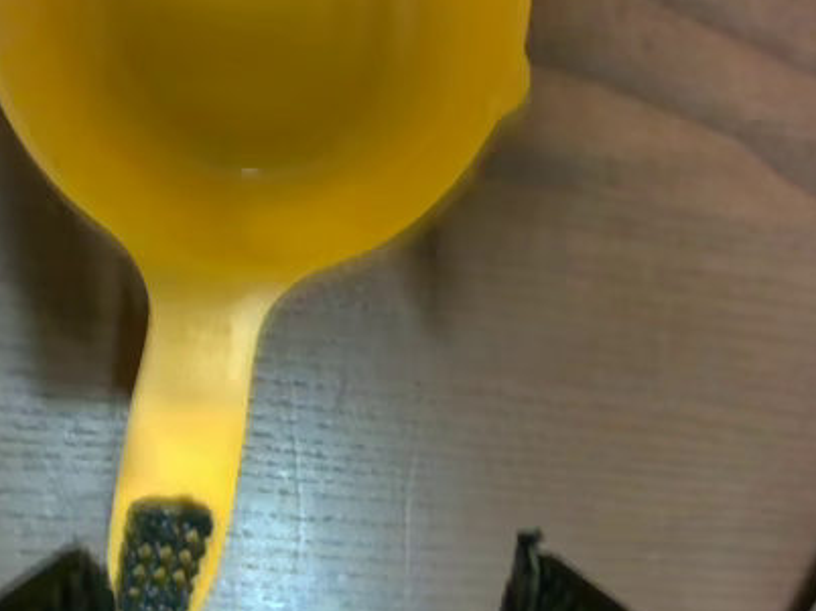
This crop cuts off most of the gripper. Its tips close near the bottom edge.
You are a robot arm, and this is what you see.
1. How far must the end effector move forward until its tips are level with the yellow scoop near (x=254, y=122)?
45 millimeters
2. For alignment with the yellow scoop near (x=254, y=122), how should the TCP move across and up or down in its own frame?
9 millimeters to the left / 59 millimeters up
